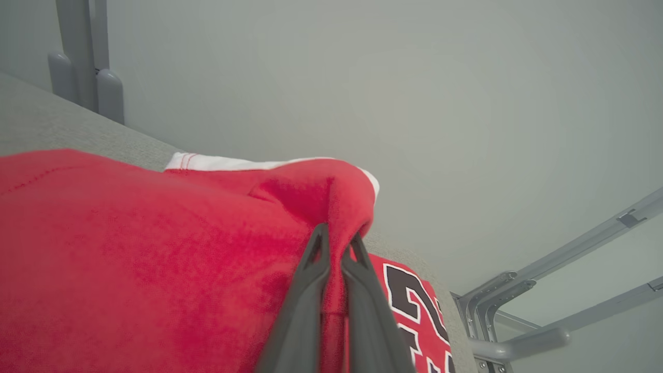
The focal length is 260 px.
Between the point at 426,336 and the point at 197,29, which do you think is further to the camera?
the point at 197,29

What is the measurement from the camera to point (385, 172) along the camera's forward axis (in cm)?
48.8

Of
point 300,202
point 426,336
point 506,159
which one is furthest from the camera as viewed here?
point 506,159

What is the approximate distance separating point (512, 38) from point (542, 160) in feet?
0.71

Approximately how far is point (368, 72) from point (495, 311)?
700 mm

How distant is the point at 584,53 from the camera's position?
32.5cm

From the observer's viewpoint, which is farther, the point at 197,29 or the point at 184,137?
the point at 184,137

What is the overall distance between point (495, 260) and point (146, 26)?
2.686 feet

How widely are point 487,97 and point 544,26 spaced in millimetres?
104

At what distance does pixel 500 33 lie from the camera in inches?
12.90

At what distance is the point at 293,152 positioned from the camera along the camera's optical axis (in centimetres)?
48.7

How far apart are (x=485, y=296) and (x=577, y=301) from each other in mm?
193

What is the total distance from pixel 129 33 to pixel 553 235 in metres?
0.88

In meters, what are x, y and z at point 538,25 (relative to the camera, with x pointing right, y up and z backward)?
(0.270, 0.238, -0.315)

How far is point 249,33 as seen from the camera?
369mm

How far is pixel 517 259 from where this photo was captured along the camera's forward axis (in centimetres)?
58.8

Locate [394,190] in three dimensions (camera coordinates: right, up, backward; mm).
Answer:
(128, 35, -512)

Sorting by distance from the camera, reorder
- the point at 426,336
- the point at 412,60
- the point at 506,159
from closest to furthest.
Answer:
1. the point at 426,336
2. the point at 412,60
3. the point at 506,159

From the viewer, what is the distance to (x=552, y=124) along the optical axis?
390mm

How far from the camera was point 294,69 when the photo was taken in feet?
1.29

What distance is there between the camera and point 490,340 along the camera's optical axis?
0.67 metres

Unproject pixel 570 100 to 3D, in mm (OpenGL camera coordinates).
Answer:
(359, 160, -365)
